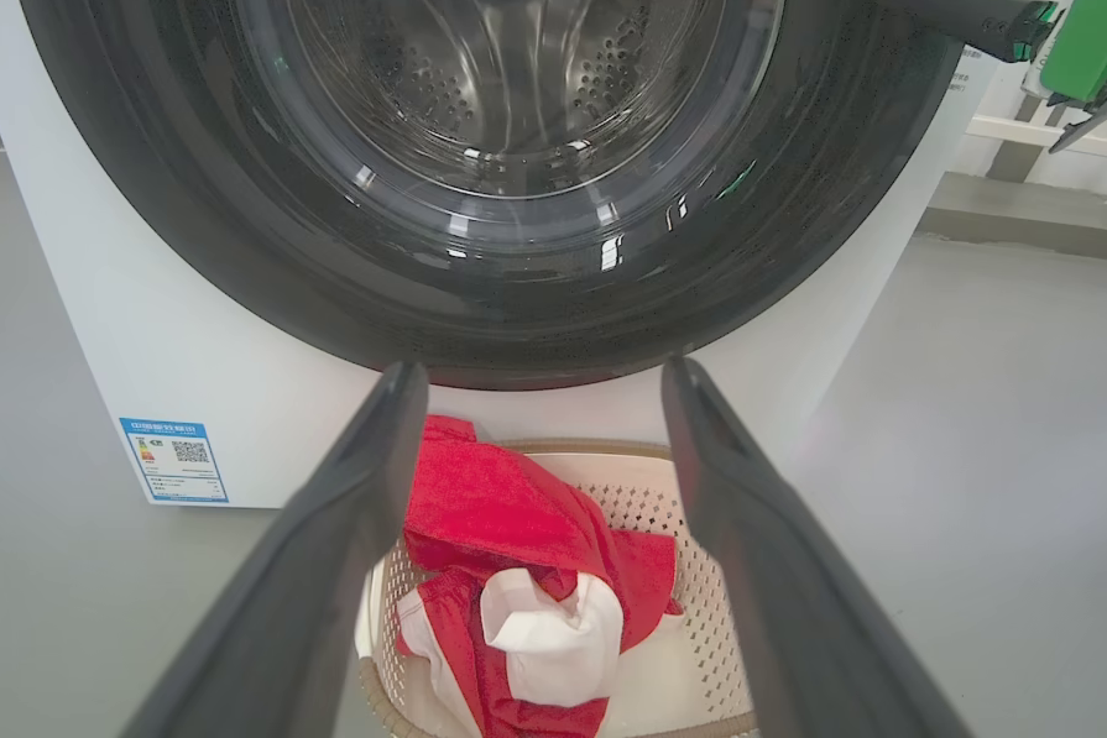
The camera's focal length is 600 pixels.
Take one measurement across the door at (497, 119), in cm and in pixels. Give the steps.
Actual span ≈ 47.4 cm
Edge pixels: (72, 119), (933, 119)
Span in pixels = 933 − 72 = 861 px
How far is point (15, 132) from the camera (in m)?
0.346
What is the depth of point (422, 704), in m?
0.423
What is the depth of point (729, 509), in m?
0.068
